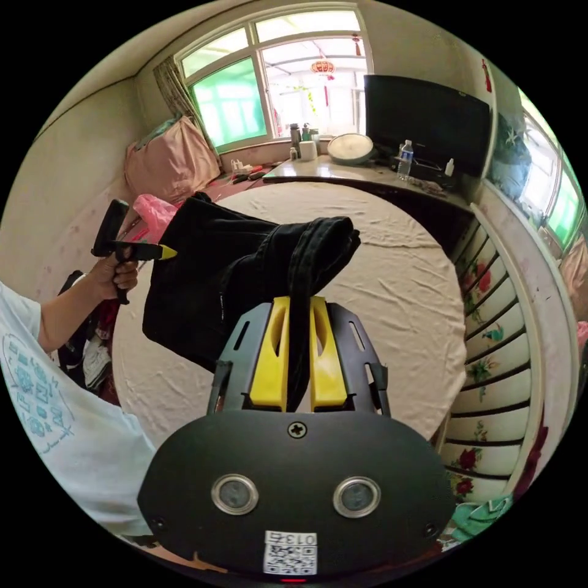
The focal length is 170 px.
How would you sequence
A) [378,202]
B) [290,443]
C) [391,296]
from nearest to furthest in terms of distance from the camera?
[290,443], [391,296], [378,202]

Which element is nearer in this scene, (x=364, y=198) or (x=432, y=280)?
(x=432, y=280)

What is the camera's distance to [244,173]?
134.1 cm

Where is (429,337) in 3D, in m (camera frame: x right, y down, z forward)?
(0.353, 0.102, 0.365)

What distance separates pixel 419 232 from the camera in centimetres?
58.1

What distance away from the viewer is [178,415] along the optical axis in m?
0.331

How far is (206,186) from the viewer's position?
4.788 ft

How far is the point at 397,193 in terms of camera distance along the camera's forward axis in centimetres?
78.1

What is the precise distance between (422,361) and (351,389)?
417 mm

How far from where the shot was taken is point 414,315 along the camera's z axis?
0.404 m

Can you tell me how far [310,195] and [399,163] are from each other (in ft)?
2.378

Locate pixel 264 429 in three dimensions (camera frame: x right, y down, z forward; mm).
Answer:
(-10, 41, 45)

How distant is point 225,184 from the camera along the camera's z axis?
134.8 cm

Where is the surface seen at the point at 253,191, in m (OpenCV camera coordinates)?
(-0.259, -0.662, 0.922)

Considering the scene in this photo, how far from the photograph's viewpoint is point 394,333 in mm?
389

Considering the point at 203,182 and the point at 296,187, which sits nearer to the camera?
the point at 296,187

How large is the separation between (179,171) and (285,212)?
5.202 feet

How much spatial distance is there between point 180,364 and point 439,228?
1.530 meters

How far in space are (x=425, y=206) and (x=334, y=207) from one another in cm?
62.8

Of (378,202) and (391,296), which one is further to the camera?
(378,202)

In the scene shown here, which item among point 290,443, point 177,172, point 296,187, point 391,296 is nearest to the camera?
point 290,443

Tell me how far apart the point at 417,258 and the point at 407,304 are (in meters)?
0.210

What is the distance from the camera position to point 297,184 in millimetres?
899
